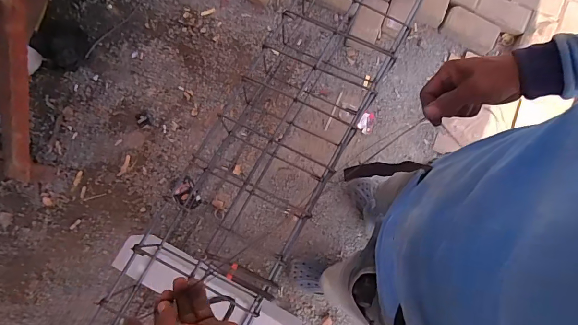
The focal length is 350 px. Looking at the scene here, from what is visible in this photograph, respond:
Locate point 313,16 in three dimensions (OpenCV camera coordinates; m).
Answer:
(0.096, -0.572, 1.378)

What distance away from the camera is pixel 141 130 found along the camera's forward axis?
4.308 ft

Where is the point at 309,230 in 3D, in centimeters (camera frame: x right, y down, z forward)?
(7.3, 24.3, 125.7)

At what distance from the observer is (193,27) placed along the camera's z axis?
1.360m

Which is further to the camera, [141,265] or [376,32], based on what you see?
[376,32]

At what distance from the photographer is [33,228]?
4.103 feet

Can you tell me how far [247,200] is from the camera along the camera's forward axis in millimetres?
1256

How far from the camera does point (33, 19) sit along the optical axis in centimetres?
127.6

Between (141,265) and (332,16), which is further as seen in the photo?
(332,16)

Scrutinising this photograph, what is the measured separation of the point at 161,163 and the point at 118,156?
0.525ft

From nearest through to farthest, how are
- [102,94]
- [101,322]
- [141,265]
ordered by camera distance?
1. [141,265]
2. [101,322]
3. [102,94]

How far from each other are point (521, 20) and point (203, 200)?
4.627 ft

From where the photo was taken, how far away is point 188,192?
127.7 cm

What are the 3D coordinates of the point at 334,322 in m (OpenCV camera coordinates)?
(0.158, 0.552, 1.219)

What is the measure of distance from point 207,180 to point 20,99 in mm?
590

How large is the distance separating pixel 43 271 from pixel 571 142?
4.908 ft

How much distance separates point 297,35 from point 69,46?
2.753ft

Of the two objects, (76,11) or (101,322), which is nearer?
(101,322)

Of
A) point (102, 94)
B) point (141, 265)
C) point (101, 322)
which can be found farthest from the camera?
point (102, 94)

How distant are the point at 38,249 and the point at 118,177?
1.201 feet

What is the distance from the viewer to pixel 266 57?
1333 mm

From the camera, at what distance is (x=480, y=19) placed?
138.5cm

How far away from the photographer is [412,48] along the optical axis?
4.565 ft
